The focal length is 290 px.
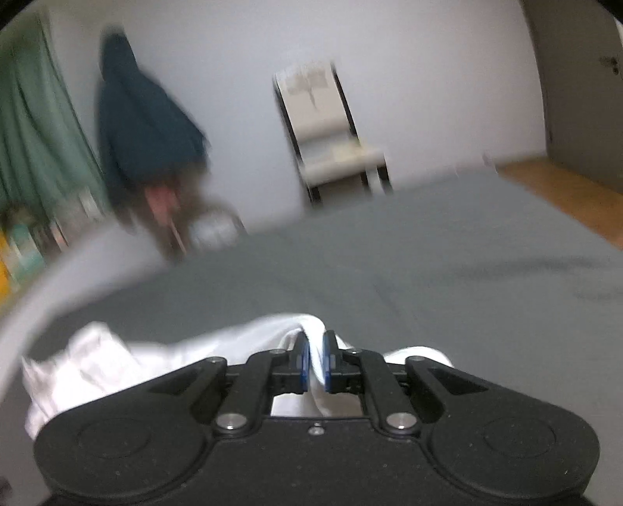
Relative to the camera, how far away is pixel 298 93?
4.797 feet

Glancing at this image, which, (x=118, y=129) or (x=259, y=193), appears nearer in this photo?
(x=118, y=129)

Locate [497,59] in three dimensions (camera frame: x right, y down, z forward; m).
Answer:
(1.457, -1.708, 1.545)

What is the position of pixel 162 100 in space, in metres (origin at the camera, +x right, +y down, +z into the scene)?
(-0.785, -0.859, 1.135)

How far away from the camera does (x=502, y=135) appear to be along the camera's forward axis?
5.956 ft

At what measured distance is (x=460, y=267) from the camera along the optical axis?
0.388 meters

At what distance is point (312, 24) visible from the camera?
130.3 centimetres

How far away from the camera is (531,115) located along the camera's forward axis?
69.94 inches

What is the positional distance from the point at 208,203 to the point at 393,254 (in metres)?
1.526

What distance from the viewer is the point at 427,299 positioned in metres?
0.359

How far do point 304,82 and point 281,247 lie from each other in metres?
1.350

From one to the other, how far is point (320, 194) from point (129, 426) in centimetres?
136.8

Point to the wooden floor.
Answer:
(564, 195)

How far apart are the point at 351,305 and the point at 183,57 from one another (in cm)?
177.9

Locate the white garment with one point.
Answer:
(249,343)

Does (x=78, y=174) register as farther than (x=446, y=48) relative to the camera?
No

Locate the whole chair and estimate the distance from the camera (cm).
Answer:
[331, 129], 157.5 cm

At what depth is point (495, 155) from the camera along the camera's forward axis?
1.882m

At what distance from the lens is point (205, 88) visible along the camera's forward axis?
1.379 metres

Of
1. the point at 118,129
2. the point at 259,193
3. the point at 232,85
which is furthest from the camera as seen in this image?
the point at 259,193
